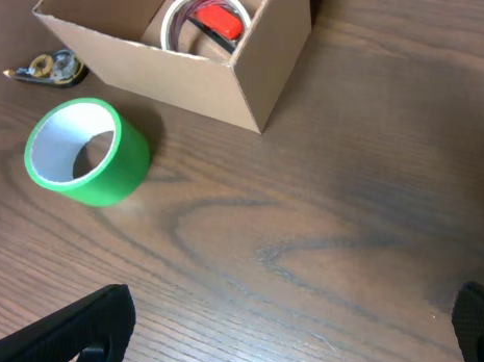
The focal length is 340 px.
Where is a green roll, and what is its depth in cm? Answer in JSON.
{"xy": [84, 118], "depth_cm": 31.6}
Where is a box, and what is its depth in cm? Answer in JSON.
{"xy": [224, 86], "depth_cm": 26.0}
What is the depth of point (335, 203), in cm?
29.3
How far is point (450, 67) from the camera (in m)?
0.32
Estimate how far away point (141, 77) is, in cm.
30.7
